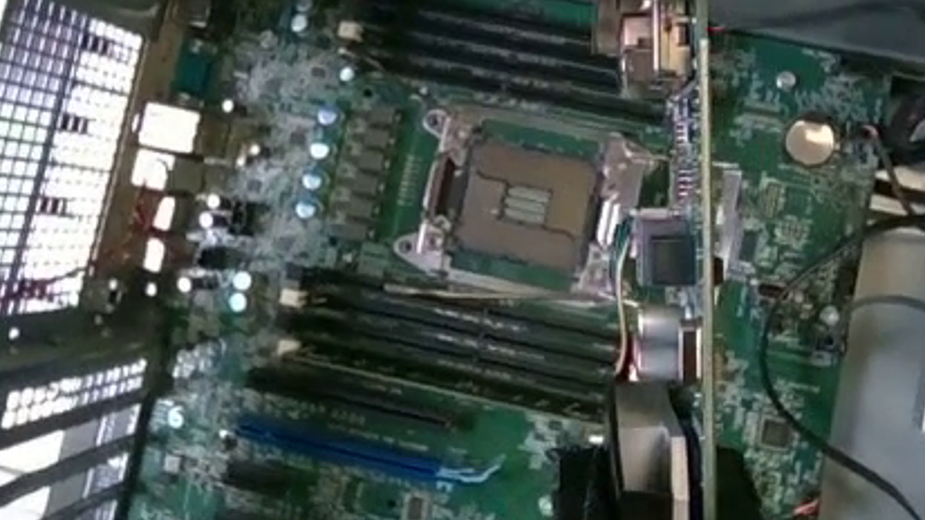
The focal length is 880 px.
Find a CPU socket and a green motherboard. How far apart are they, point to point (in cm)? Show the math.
CPU socket: at (527, 200), depth ≈ 37.8 cm
Green motherboard: at (433, 169), depth ≈ 37.7 cm
Gap in the image plane ≈ 4.2 cm
Depth gap = 37.8 - 37.7 = 0.1 cm
Distance = √(gap in the image plane² + depth gap²) = √(4.2² + 0.1²) = 4.2 cm
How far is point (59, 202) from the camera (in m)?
0.326
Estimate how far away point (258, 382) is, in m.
0.372
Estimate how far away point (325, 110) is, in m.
0.381
